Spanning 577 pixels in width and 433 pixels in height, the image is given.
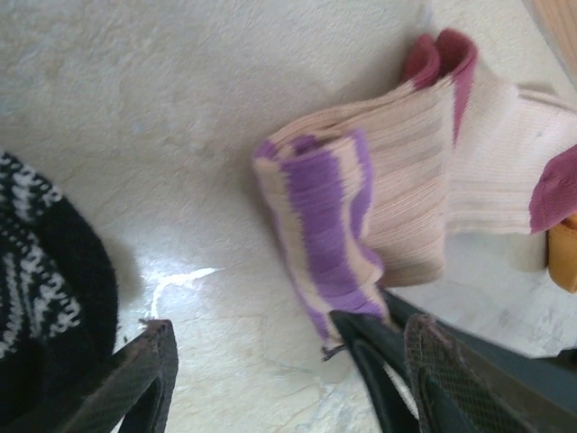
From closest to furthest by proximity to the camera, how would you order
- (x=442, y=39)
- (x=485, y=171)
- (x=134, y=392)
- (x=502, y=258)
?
(x=134, y=392) < (x=442, y=39) < (x=485, y=171) < (x=502, y=258)

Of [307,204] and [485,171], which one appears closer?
[307,204]

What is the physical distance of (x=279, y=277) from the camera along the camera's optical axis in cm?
13.9

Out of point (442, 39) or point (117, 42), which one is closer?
point (117, 42)

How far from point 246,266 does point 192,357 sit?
0.126 ft

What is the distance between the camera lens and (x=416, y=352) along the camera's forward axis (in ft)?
0.280

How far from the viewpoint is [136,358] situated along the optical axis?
0.247 ft

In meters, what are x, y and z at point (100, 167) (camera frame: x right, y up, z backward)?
(-0.048, 0.012, -0.091)

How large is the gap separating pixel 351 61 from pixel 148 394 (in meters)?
0.121

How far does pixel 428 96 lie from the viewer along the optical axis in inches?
4.59

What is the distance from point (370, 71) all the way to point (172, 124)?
77 millimetres

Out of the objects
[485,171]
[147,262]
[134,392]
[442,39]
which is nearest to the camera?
[134,392]

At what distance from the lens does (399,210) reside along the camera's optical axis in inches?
5.34

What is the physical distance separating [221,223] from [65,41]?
0.208 ft

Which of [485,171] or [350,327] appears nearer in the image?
[350,327]

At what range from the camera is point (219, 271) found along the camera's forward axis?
4.81 inches

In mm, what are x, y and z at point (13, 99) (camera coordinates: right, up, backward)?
(-60, 25, -77)

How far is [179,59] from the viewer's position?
9.4 cm

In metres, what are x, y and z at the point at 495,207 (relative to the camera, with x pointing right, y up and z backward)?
(0.124, 0.004, -0.205)

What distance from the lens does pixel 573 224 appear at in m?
0.277

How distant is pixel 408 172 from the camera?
131 millimetres

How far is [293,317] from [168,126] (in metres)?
0.094

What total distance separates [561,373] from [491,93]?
120mm
